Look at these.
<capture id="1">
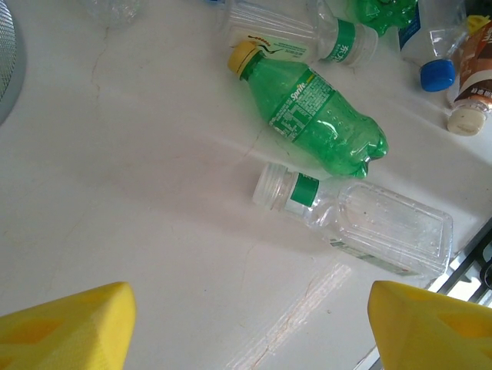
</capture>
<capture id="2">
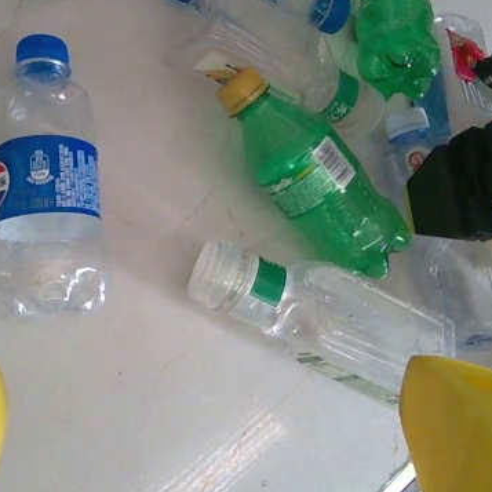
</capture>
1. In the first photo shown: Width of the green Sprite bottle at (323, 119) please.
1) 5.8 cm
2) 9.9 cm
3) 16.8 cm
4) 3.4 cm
1
